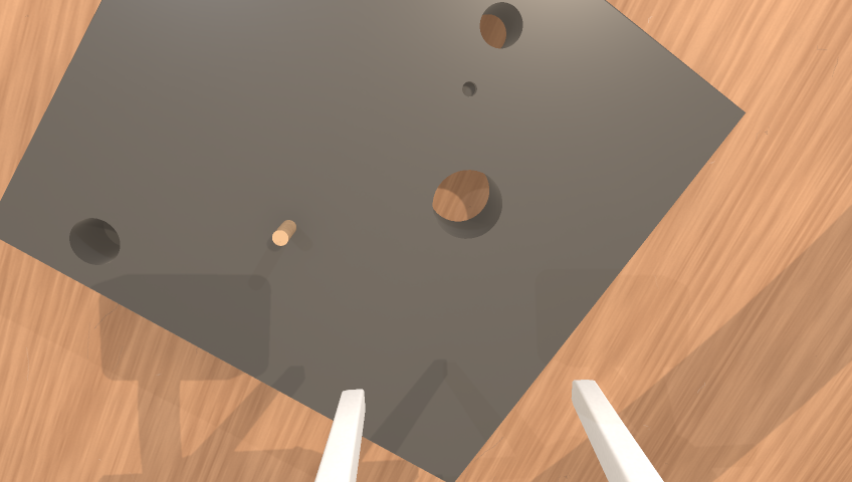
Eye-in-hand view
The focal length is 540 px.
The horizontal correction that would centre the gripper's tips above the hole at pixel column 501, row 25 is 3.6 inches.
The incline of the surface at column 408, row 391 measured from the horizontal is 0 degrees.
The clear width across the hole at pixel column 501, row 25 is 0.6 inches.
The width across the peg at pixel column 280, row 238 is 0.2 inches.
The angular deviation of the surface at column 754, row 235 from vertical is 90 degrees.
